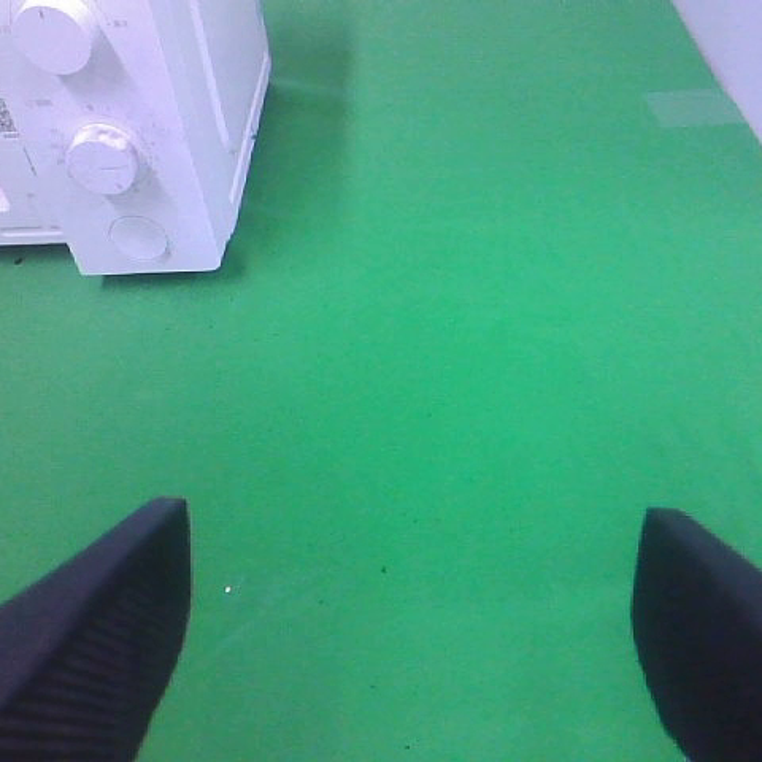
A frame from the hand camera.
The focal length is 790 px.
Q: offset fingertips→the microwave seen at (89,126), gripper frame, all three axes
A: left by 175 mm; up by 31 mm; forward by 360 mm
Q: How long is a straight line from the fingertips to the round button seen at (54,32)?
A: 373 mm
